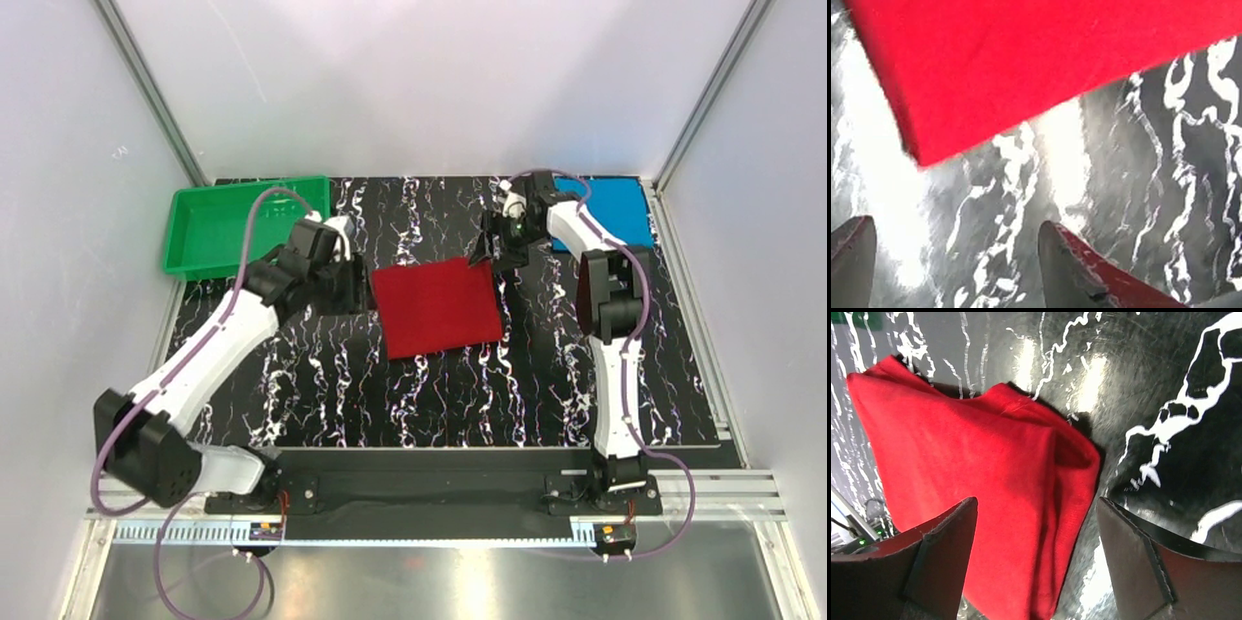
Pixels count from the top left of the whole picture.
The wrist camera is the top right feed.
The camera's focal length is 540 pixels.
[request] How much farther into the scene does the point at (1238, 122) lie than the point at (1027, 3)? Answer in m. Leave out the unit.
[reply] 0.130
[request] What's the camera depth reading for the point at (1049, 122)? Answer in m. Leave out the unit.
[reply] 0.352
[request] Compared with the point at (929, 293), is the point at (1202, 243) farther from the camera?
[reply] yes
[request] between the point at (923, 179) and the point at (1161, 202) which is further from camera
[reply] point at (1161, 202)
